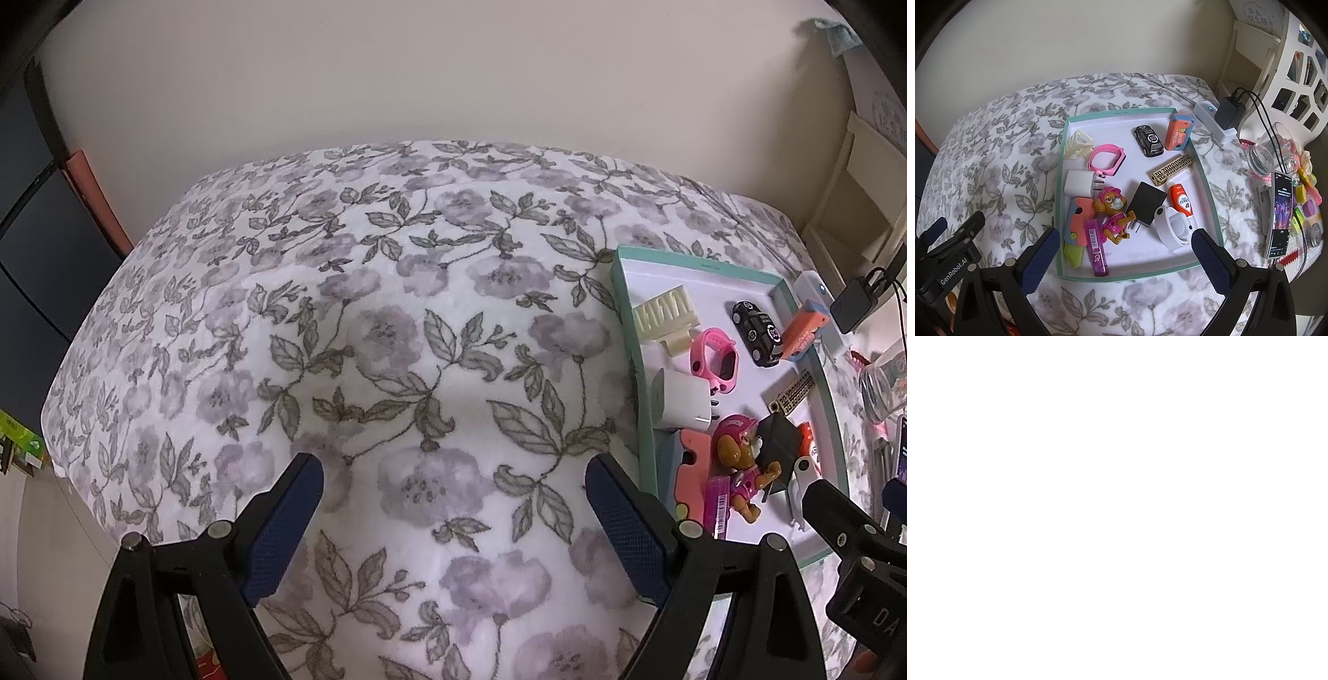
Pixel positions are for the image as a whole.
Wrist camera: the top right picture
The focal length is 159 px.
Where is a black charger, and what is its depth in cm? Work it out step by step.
Location: (1147, 204)
Edge pixels: (1137, 222), (1154, 187)
Apparent span = sqrt((1154 - 1137)^2 + (222 - 187)^2) = 39 px
Actual span ≈ 5.3 cm
Depth = focal length * actual span / apparent span = 159 * 5.3 / 39 = 21.6 cm
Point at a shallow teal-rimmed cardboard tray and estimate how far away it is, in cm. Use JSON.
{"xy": [1204, 178], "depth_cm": 22.8}
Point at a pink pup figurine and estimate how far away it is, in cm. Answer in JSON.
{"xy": [1112, 214], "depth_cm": 20.7}
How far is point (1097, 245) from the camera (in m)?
0.193
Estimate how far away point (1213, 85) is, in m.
0.459
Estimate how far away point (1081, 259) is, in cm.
19.5
